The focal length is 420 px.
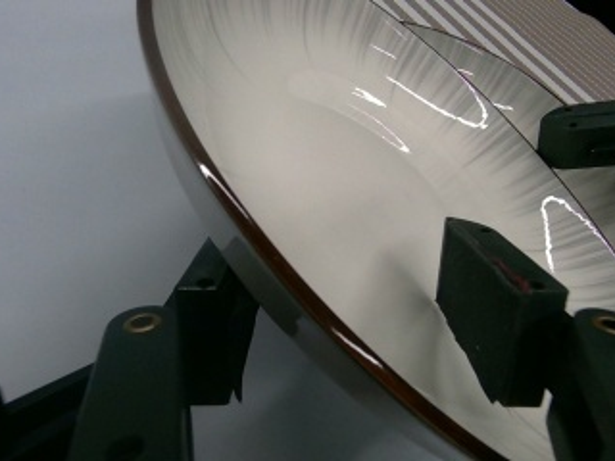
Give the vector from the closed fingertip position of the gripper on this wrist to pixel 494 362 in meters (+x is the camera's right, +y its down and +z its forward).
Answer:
(0.025, 0.017, -0.036)

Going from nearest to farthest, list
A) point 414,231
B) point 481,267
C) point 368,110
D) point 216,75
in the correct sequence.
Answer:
point 481,267
point 216,75
point 414,231
point 368,110

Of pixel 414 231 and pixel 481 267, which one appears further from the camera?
pixel 414 231

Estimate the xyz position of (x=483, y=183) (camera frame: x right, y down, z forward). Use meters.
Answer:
(0.088, -0.023, 0.207)

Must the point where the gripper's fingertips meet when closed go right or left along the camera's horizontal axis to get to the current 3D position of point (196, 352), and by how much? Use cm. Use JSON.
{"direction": "left", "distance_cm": 3.0}

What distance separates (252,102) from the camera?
0.163 meters

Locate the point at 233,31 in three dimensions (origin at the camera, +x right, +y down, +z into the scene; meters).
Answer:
(-0.028, -0.074, 0.156)

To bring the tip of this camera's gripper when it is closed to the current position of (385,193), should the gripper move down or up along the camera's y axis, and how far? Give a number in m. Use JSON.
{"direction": "up", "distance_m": 0.024}

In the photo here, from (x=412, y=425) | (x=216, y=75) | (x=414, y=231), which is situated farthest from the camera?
(x=414, y=231)

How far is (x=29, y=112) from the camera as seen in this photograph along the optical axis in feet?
0.544

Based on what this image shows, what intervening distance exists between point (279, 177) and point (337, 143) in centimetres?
4.3

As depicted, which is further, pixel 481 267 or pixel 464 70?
pixel 464 70

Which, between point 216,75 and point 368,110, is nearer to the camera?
point 216,75

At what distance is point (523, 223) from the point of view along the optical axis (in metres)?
0.191

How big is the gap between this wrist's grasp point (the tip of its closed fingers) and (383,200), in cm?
7.8

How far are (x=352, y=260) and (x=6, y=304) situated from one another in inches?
4.46

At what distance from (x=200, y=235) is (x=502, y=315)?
0.115 meters

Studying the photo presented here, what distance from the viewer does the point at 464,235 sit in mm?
94

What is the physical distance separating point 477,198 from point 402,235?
5.3 centimetres

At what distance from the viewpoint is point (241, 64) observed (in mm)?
161

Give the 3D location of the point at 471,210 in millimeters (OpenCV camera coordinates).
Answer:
(78, -10, 199)

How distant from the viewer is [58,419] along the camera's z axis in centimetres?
6.2

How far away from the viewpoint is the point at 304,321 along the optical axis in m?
0.063

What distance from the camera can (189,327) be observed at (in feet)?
0.242

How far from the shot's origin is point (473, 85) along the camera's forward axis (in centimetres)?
20.7

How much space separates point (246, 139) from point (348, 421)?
10.4 cm

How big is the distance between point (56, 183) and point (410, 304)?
0.446 ft
